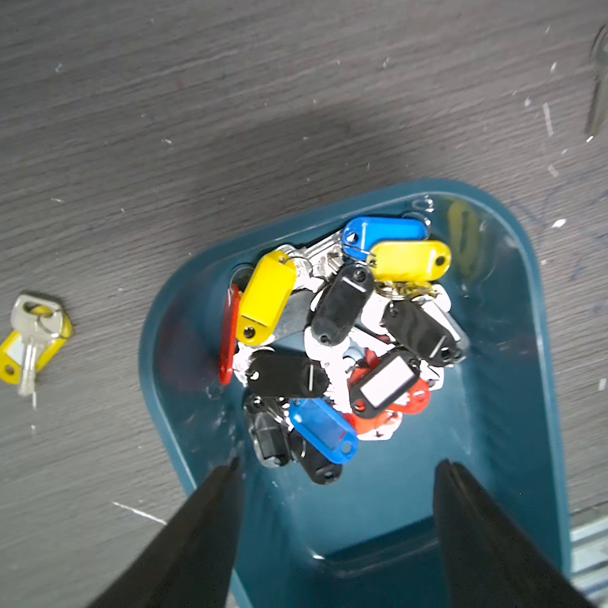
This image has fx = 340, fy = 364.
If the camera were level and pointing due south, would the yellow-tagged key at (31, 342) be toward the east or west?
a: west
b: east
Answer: b
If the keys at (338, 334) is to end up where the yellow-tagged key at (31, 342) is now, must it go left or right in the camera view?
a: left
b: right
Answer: a
